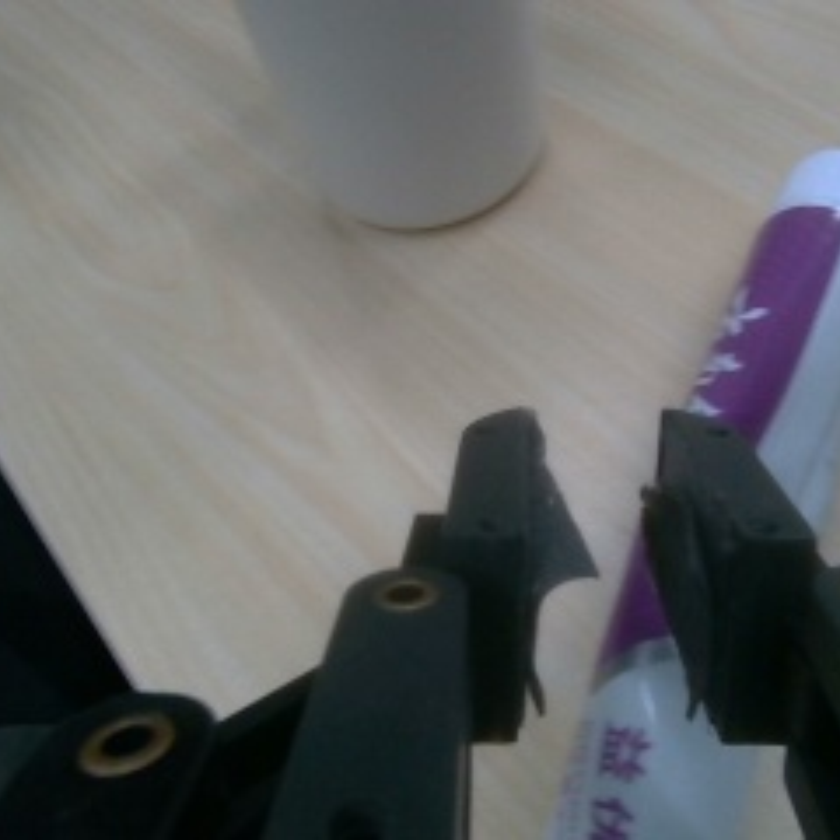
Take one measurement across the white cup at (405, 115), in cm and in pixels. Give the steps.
Real size: about 6.7 cm
Edges: (285, 115), (537, 115)
Apparent size = 537 - 285 = 252 px
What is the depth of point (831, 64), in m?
0.23
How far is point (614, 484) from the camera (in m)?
0.17
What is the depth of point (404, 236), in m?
0.22
